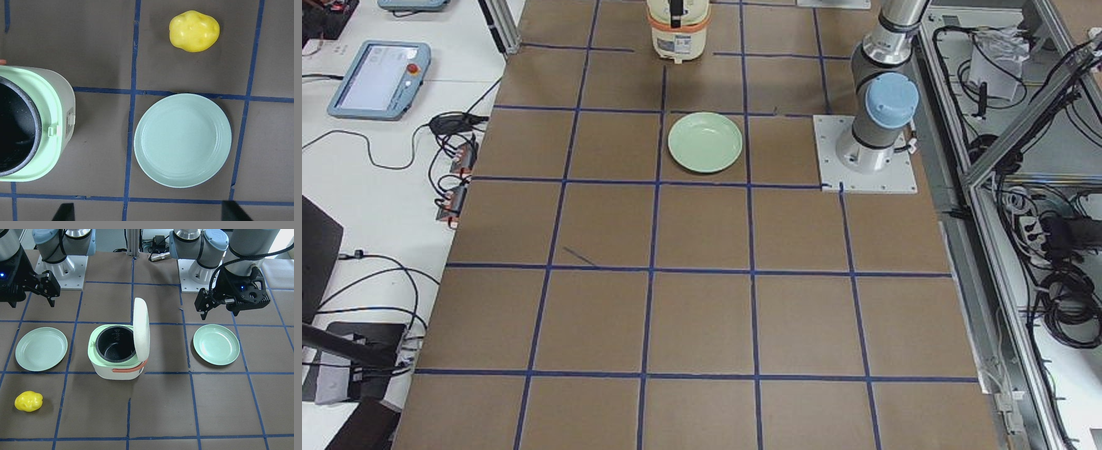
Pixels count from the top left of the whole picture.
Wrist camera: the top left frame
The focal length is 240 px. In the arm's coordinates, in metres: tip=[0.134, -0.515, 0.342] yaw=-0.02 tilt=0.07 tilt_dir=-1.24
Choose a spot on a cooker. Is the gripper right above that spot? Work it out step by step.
Cooker: pixel (59, 114)
Where the gripper would land: (130, 121)
Offset right in the picture ≈ -0.102 m
Offset up in the picture ≈ 0.040 m
Picture right, in the arm's axes = (cos(yaw), sin(yaw)) = (cos(-0.02), sin(-0.02)) = (1.000, -0.020)
Picture up, in the arm's axes = (-sin(yaw), cos(yaw)) = (0.020, 1.000)
Move = offset right × picture right + offset up × picture up = -0.102 × (1.000, -0.020) + 0.040 × (0.020, 1.000) = (-0.101, 0.042) m
New position = tip + move = (0.134, -0.515) + (-0.101, 0.042) = (0.033, -0.473) m
Distance to move = √((-0.101)² + 0.042²) = 0.109 m
Lined up (within 0.02 m)? 0.109 ≥ 0.02, so no
